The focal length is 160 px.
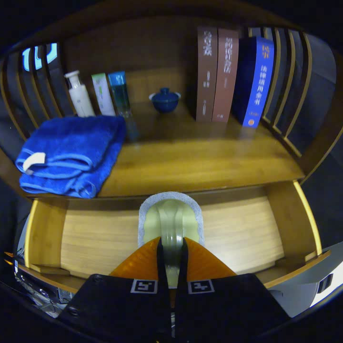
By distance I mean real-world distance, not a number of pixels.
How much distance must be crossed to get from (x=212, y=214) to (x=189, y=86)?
1.278 feet

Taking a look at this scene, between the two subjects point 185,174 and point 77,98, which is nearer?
point 185,174

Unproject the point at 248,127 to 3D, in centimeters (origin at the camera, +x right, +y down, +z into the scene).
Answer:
(17.4, -11.7, 31.3)

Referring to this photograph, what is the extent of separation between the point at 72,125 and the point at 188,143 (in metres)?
0.219

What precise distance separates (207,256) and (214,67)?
0.318 m

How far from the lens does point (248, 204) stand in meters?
0.298

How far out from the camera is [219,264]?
0.082m

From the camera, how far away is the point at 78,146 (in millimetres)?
197

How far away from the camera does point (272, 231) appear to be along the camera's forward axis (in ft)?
0.817

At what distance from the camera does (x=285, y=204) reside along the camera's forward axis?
0.232m

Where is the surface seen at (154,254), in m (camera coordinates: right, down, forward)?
(-0.014, 0.071, 0.101)

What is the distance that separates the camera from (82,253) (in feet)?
0.760

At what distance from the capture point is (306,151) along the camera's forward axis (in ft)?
0.644

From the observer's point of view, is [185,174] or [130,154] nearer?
[185,174]

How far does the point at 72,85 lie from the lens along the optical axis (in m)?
0.251

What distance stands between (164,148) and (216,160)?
3.60 inches

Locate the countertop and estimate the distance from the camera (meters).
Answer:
[195, 161], 0.244 meters
